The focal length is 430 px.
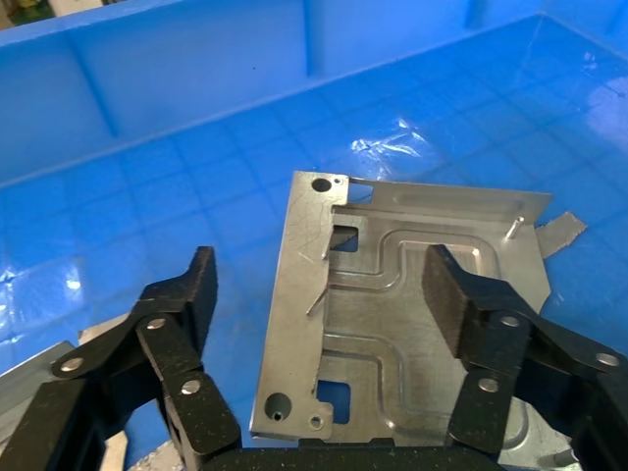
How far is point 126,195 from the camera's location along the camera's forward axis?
0.35 m

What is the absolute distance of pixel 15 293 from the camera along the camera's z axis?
29.2 cm

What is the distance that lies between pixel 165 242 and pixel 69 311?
3.17 inches

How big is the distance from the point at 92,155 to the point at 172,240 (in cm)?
14.2

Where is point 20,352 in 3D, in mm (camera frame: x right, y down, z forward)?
(-190, 76, 263)

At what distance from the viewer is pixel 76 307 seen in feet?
0.93

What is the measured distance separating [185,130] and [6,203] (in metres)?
0.17

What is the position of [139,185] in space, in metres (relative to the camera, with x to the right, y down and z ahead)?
(-0.151, -0.043, 0.361)

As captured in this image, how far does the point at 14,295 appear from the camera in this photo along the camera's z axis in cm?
29.0

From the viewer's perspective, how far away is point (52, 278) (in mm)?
299

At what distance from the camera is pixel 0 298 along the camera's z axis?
0.29 meters

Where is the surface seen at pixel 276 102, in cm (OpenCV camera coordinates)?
(-3.9, -13.5, 43.2)

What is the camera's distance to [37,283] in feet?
0.97

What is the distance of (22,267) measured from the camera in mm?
308

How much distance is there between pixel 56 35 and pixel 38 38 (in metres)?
0.01

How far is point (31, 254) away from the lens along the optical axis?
315mm
